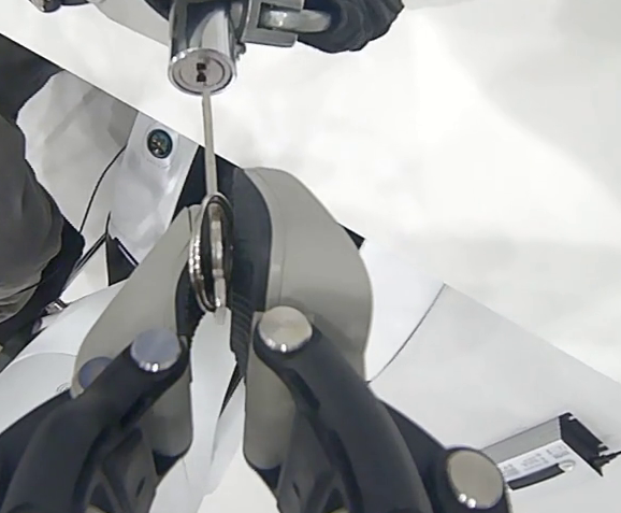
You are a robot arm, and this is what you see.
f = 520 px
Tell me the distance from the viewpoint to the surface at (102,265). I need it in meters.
1.106 m.
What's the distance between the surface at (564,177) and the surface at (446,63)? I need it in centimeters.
12.4 cm.
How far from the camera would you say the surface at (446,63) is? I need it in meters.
0.386 m.
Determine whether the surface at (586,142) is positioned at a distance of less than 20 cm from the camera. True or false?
False.
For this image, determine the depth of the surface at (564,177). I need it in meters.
0.405 m.
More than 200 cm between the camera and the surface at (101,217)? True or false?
False.
